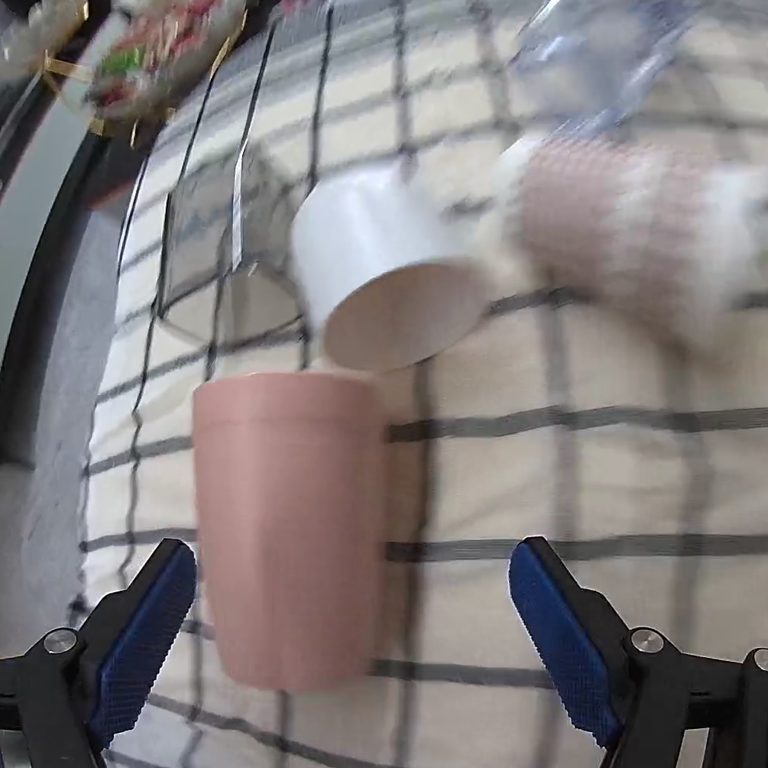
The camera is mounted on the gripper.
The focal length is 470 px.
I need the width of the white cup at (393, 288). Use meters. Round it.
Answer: About 0.06 m
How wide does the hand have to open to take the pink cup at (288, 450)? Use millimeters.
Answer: About 62 mm
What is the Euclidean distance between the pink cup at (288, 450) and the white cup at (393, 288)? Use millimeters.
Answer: About 61 mm
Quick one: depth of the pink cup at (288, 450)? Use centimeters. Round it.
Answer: About 14 cm
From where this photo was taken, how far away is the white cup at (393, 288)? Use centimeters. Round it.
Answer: About 15 cm
